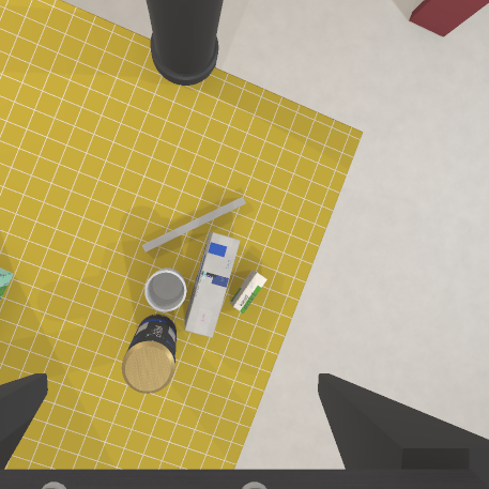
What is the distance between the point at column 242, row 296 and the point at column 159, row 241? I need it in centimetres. 13.1
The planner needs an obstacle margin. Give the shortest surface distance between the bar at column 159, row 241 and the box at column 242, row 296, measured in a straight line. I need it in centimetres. 8.7
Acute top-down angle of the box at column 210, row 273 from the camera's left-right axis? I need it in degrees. 74
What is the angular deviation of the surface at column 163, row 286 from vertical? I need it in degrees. 90
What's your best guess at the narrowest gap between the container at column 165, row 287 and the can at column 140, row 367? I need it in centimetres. 1.6
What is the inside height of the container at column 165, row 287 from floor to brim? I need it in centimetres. 5.7
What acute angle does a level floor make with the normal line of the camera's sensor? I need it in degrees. 80
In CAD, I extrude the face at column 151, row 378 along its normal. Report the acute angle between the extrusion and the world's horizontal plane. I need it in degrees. 90
